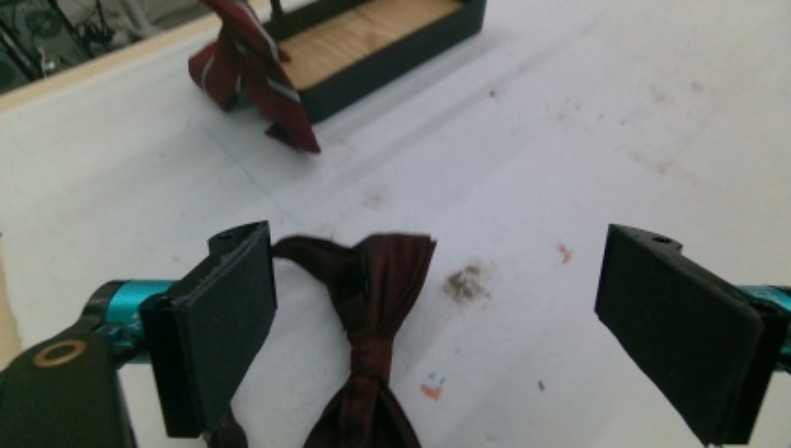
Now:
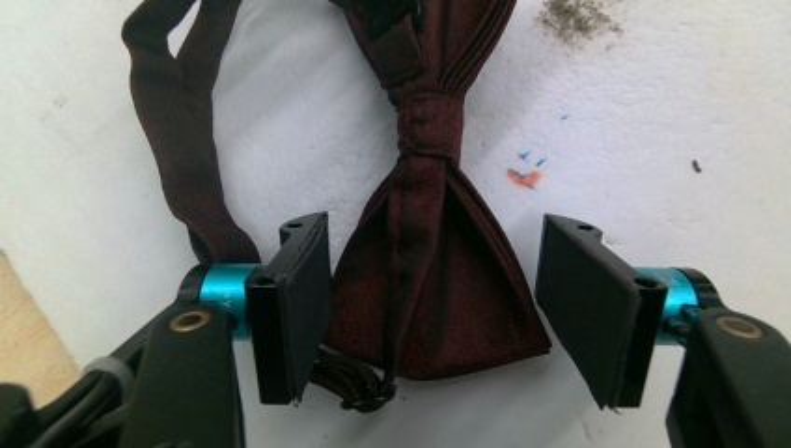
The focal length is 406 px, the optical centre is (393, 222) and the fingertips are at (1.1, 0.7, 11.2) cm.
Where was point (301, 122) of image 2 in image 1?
[290, 348]
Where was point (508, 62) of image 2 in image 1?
[423, 314]
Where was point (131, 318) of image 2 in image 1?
out of view
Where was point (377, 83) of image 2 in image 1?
[341, 324]
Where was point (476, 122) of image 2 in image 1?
[402, 352]
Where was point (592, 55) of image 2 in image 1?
[474, 311]
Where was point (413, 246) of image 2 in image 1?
[353, 437]
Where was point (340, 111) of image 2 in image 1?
[316, 342]
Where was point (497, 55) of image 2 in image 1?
[416, 309]
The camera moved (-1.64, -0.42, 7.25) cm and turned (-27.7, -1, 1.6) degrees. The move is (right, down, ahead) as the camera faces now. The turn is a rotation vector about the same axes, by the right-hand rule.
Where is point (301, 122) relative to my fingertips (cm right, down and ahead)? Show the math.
Match in image 1: (290, 348)
Lens distortion: small
With the camera's turn undone = (290, 348) rotated by (27.7, 1, -1.6) degrees = (301, 150)
Parallax in y = 150 − 122 = 28 px
Pixels from centre = 150 − 222 = -72 px
Depth = (focal length × move down − pixels from centre × move ahead) / parallax = (406 × (-0.42) − (-72) × 7.25) / 28 = (-170.52 − (-522)) / 28 = 351.48 / 28 = 12.6 cm
Right of the camera = (x − centre x) × depth / focal length = (301 − 393) × 12.6 / 406 = -2.9 cm
Down from the camera = (y − centre y) × depth / focal length = (122 − 222) × 12.6 / 406 = -3.1 cm
From the fingertips = (right, down, depth) − fingertips = (-2.9, -3.1, 12.6) − (1.1, 0.7, 11.2) = (-4.0, -3.8, 1.4) cm
Between the fingers? no
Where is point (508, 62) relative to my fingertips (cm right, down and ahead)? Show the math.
Match in image 1: (423, 314)
Lens distortion: small
With the camera's turn undone = (423, 314) rotated by (27.7, 1, -1.6) degrees = (430, 113)
Parallax in x = 430 − 508 = -78 px
Pixels from centre = 430 − 393 = 37 px
Depth = (focal length × move right − pixels from centre × move ahead) / parallax = (406 × (-1.64) − 37 × 7.25) / (-78) = (-665.84 − 268.25) / (-78) = -934.09 / (-78) = 12.0 cm
Right of the camera = (x − centre x) × depth / focal length = (508 − 393) × 12.0 / 406 = 3.4 cm
Down from the camera = (y − centre y) × depth / focal length = (62 − 222) × 12.0 / 406 = -4.7 cm
From the fingertips = (right, down, depth) − fingertips = (3.4, -4.7, 12.0) − (1.1, 0.7, 11.2) = (2.3, -5.4, 0.8) cm
Between the fingers? no
